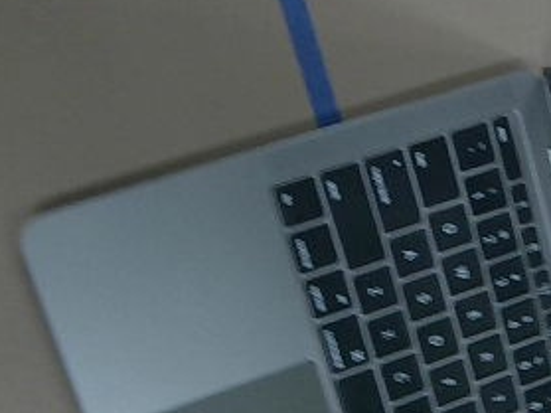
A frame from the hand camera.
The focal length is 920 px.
> Can you estimate how far the surface at (117, 174) is from the surface at (342, 400)?
A) 5.0 inches B) 8.5 inches
A) 5.0 inches
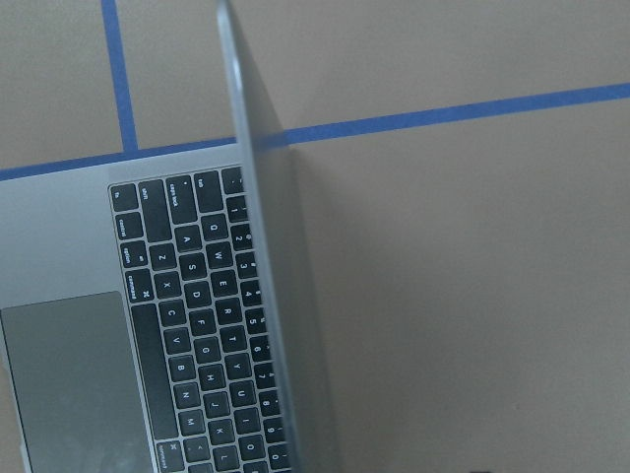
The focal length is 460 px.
> Can you estimate how far the surface at (449, 337) is from the surface at (535, 264)?
A) 0.3 inches B) 1.4 inches C) 3.0 inches D) 0.6 inches
C) 3.0 inches
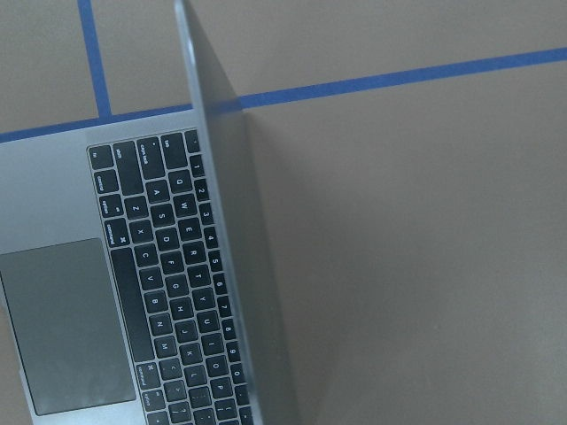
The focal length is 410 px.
> Can you estimate how far the surface at (235, 34) is from the surface at (439, 270)?
A) 9.9 inches B) 6.0 inches
A) 9.9 inches
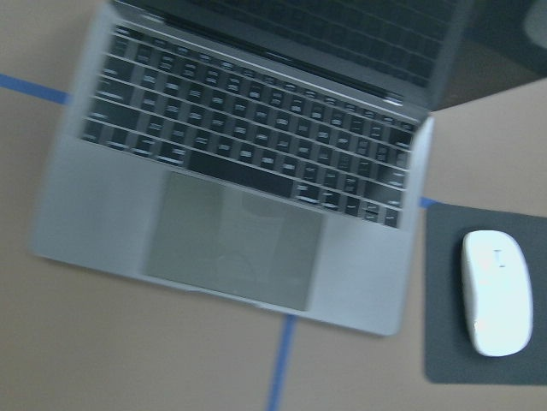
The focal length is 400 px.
> Can you estimate how far the surface at (50, 271) is from the surface at (470, 121)?
A) 15.4 inches B) 25.0 inches
A) 15.4 inches
